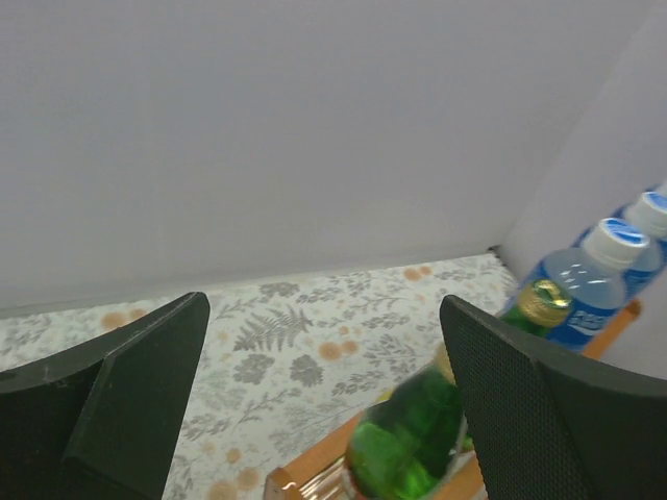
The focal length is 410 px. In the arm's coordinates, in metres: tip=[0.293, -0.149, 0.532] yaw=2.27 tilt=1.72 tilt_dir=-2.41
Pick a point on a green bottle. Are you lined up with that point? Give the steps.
Green bottle: pixel (403, 447)
Where the gripper would land, going straight down: below the image
Offset right in the image ~ 0.073 m
Offset up in the image ~ 0.006 m
Image right, in the arm's axes = (cos(yaw), sin(yaw)) = (cos(2.27), sin(2.27)) = (-0.644, 0.765)
Image up, in the arm's axes = (-sin(yaw), cos(yaw)) = (-0.765, -0.644)
Move = offset right * image right + offset up * image up = 0.073 * (-0.644, 0.765) + 0.006 * (-0.765, -0.644) = (-0.052, 0.052) m
Goal = tip + move = (0.293, -0.149) + (-0.052, 0.052) = (0.241, -0.097) m
Distance to move = sqrt((-0.052)**2 + 0.052**2) = 0.074 m
Lined up (within 0.02 m)? 0.074 >= 0.02, so no
